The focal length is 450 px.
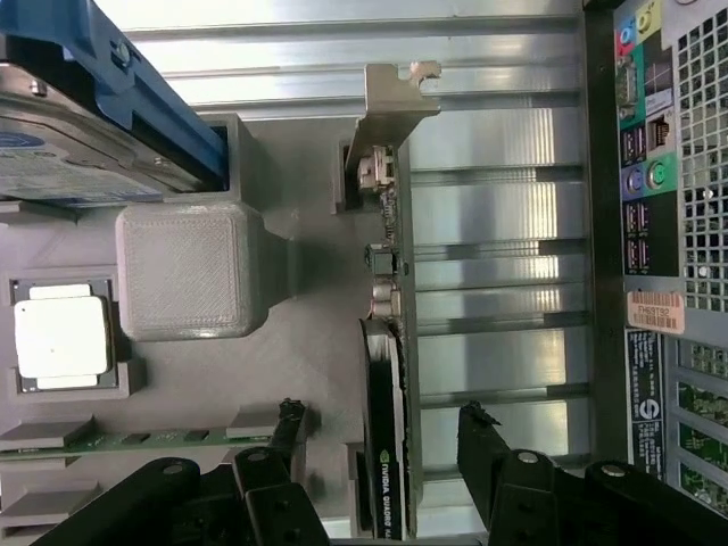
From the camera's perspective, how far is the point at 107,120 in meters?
0.105

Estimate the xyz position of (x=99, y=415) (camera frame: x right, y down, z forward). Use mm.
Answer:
(-135, 71, 228)

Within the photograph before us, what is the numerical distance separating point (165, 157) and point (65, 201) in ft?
0.329

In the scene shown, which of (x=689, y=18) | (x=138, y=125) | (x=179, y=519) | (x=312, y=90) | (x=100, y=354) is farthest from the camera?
(x=312, y=90)

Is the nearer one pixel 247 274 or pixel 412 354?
pixel 247 274

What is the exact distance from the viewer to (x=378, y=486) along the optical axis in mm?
160

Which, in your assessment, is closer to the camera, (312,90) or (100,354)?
(100,354)

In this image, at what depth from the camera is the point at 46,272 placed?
0.216 metres

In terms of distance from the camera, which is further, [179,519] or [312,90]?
[312,90]

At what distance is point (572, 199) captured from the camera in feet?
0.786

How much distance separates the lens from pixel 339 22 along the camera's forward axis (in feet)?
0.767

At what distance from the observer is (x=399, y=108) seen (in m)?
0.111

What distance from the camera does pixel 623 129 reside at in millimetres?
217

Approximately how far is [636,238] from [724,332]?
0.061 meters

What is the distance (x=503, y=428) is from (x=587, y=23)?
21.3cm

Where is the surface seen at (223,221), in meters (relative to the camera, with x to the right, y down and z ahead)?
(-0.028, -0.011, 0.090)

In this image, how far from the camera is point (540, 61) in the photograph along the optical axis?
23.7 centimetres

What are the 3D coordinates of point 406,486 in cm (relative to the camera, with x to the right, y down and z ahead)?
(1.6, 7.5, 16.0)

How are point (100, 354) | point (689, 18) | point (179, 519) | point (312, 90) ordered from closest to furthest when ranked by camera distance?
point (179, 519)
point (689, 18)
point (100, 354)
point (312, 90)

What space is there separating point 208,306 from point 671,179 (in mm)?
197

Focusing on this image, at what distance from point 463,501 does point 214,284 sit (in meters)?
0.213

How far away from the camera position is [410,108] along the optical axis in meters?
0.111

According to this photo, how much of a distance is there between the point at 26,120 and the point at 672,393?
0.916 ft
